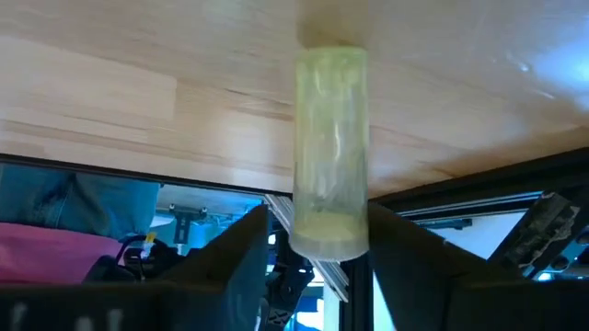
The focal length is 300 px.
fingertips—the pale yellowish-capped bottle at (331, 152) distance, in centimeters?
2.7cm

